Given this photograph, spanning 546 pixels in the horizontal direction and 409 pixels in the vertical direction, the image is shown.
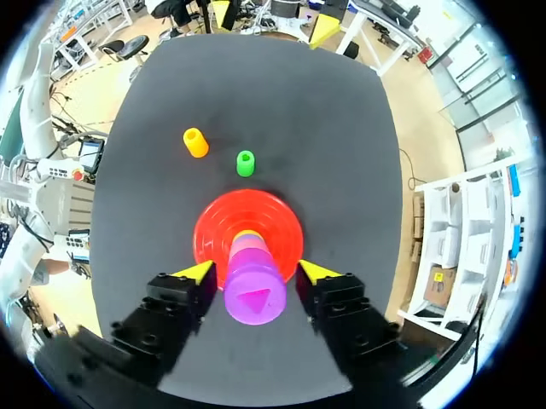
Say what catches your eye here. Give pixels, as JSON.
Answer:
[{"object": "purple cylinder", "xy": [252, 293]}]

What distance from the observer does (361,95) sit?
352 millimetres

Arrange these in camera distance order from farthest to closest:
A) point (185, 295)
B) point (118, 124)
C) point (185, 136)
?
point (118, 124) → point (185, 136) → point (185, 295)

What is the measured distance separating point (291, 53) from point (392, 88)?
1811 millimetres

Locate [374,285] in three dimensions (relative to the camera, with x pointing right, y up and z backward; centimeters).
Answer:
(23.8, -18.3, -29.8)

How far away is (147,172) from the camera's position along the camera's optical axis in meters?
0.28

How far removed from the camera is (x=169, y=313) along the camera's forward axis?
6.0cm

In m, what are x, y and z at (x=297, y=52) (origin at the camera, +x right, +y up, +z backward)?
(0.091, 0.387, -0.351)

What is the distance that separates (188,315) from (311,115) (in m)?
0.37

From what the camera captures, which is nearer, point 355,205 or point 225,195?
point 225,195

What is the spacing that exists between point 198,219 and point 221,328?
0.676 feet

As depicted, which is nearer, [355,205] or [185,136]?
[185,136]

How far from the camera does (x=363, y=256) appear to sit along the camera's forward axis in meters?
0.30

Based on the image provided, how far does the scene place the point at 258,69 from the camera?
329 millimetres

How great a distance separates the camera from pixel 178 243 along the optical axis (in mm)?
274

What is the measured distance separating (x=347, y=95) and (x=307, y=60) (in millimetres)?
140

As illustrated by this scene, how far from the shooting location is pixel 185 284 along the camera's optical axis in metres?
0.08

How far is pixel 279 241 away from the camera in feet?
0.88
